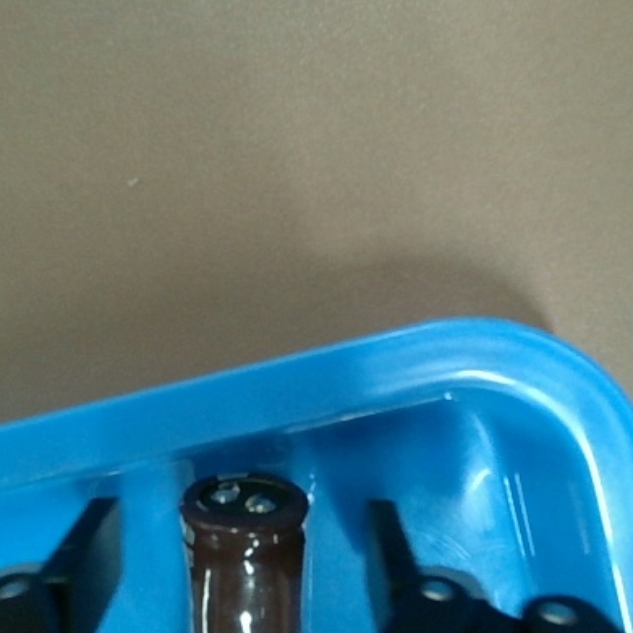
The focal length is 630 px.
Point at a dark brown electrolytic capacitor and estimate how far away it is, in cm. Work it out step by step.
Pixel: (243, 601)
Endpoints: (191, 586), (301, 586)
Span in the image = 301 - 191 = 110 px
Actual span: about 2.4 cm
Depth = focal length * actual span / span in the image = 630 * 2.4 / 110 = 13.7 cm
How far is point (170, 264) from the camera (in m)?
0.153
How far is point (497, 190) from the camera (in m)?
0.142
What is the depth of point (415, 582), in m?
0.120
